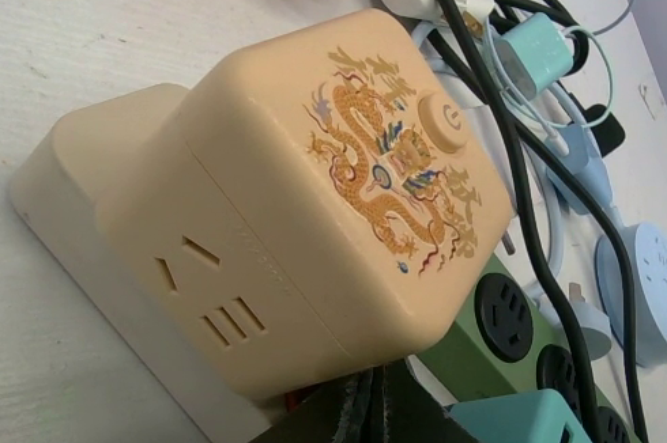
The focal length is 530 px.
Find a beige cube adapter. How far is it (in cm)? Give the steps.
Location: (283, 224)
Edges: (200, 82), (350, 372)
Apparent size = √((350 − 200)² + (372 − 82)²) = 326 px
True size ≈ 5.4 cm
Distance from the camera = focal length × true size / apparent size = 530 × 5.4 / 326 = 8.8 cm
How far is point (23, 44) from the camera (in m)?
0.14
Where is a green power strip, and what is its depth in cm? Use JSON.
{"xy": [464, 363], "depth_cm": 20.9}
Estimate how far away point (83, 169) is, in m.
0.11
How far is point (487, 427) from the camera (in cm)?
13.3
